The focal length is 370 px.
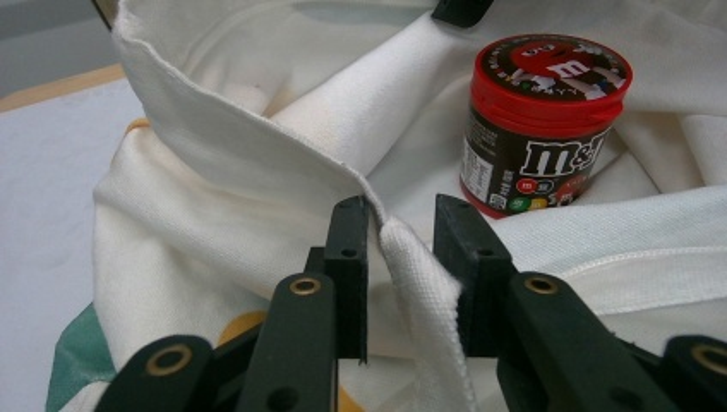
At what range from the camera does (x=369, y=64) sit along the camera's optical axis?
18.6 cm

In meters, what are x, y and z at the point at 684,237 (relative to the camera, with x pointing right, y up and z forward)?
(0.101, -0.010, 0.116)

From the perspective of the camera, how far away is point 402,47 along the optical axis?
18.9cm

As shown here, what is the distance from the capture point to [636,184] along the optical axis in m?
0.196

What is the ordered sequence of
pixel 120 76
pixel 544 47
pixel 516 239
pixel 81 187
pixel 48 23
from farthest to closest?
1. pixel 48 23
2. pixel 120 76
3. pixel 81 187
4. pixel 544 47
5. pixel 516 239

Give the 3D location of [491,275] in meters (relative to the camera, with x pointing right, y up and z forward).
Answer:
(0.026, -0.014, 0.077)

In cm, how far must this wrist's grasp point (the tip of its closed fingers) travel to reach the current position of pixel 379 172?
12.3

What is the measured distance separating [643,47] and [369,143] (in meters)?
0.146

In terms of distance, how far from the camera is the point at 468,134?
18.3cm

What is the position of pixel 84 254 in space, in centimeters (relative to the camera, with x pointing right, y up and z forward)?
(-15.8, -2.7, 20.8)

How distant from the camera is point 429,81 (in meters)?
0.199

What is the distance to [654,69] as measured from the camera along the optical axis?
18.3 cm

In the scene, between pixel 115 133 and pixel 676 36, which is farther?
pixel 115 133

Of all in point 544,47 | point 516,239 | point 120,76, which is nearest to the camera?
point 516,239

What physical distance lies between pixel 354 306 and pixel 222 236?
0.229 ft

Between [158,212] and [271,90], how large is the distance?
95mm

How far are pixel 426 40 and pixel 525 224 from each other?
0.114m

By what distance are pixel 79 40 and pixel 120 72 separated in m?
0.978

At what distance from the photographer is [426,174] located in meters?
0.228

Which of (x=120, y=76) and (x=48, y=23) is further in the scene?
(x=48, y=23)

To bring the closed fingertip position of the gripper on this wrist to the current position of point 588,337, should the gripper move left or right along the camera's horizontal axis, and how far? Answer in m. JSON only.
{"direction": "right", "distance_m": 0.026}

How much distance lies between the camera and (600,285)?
11.7cm

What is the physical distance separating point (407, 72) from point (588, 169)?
0.098 m

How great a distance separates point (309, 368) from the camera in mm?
53

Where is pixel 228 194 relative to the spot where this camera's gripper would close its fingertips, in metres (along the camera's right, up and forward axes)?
(-0.062, 0.012, 0.030)

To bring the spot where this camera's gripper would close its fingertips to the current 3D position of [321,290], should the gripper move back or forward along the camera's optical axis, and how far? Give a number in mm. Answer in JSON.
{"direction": "back", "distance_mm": 44}
